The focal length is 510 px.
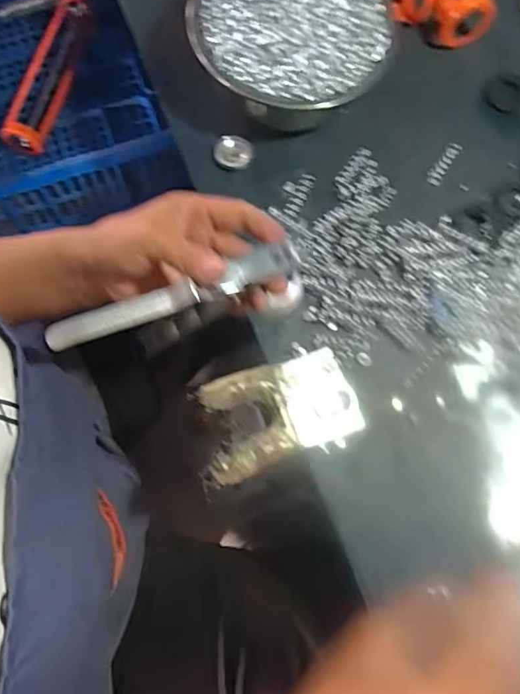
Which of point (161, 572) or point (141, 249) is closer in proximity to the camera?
point (141, 249)

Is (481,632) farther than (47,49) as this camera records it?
No

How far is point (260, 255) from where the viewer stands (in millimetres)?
331

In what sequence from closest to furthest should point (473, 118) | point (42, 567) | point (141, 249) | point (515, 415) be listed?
point (42, 567), point (141, 249), point (515, 415), point (473, 118)

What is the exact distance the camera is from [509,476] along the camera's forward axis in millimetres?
438

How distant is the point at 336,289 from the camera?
0.470 metres

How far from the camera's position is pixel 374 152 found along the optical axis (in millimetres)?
510

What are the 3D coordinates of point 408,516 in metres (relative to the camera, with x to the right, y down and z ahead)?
(0.125, 0.143, 0.438)

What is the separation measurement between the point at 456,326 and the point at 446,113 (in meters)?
0.232

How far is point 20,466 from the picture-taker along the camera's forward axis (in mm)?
286

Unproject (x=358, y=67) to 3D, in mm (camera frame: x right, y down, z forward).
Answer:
(87, -250, 454)

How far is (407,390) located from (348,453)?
76 millimetres

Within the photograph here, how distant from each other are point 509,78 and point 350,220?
253 mm

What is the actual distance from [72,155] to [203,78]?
0.290 meters

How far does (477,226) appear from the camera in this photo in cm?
50.3

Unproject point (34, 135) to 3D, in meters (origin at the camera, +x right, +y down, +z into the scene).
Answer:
(-0.306, -0.287, 0.673)

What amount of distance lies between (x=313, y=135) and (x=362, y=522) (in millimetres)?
369

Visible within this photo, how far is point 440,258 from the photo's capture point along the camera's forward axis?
47.9 centimetres

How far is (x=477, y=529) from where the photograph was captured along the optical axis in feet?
1.408

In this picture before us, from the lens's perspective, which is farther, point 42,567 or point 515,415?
point 515,415

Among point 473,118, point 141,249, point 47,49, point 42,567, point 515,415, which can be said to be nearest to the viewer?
point 42,567

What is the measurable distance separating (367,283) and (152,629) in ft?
1.344

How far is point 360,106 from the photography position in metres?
0.505
